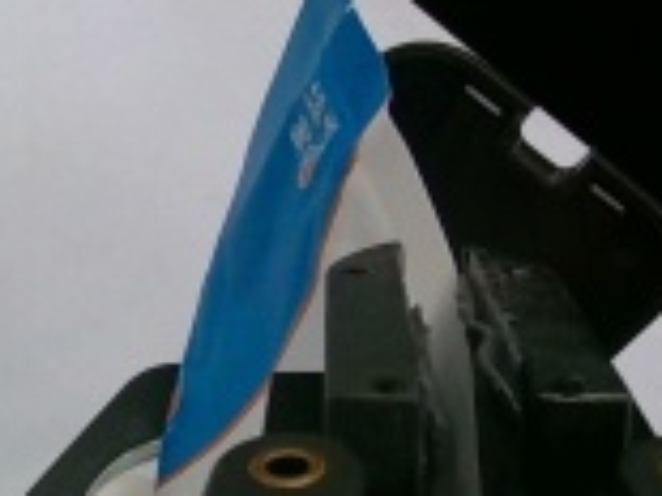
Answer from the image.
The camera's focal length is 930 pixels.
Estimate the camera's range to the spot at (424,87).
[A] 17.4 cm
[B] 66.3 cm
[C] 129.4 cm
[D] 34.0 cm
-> A
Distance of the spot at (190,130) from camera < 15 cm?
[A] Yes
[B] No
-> B
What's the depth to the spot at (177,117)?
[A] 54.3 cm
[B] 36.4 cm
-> B
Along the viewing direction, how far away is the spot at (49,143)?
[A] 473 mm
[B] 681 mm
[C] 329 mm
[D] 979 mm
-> C
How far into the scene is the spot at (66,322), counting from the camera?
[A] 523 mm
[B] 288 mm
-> B
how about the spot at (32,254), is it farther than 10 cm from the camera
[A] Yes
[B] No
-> A
